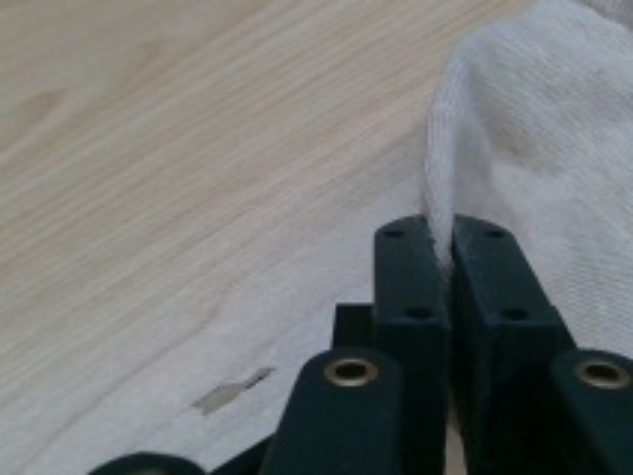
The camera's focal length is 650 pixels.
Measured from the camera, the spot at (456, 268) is 99mm away.
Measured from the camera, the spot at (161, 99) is 202mm away.
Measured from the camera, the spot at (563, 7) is 160mm away.
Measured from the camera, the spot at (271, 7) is 222mm away.
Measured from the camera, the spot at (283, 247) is 169mm away.
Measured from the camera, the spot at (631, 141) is 151mm away.
